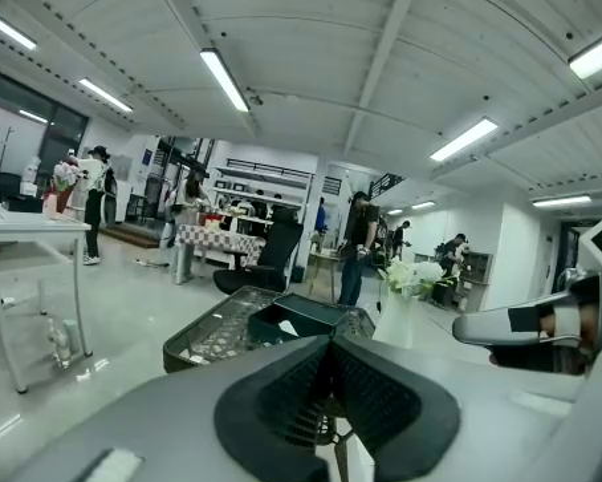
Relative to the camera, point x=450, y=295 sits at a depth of 372 centimeters.
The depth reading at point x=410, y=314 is 42 centimeters.
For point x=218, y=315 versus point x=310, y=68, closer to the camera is point x=218, y=315.
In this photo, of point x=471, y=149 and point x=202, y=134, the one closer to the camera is point x=471, y=149.
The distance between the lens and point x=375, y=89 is 202 centimeters.
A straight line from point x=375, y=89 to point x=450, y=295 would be 438 centimeters long.
